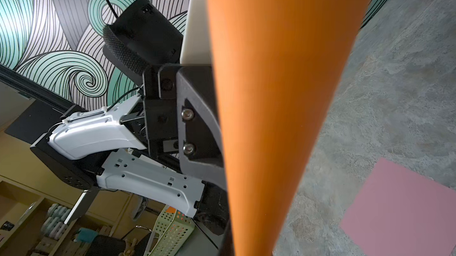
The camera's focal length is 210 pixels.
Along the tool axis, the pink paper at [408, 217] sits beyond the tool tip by 115 mm.
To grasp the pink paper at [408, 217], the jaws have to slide right.
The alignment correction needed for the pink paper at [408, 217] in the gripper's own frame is 203 mm right and 141 mm down.
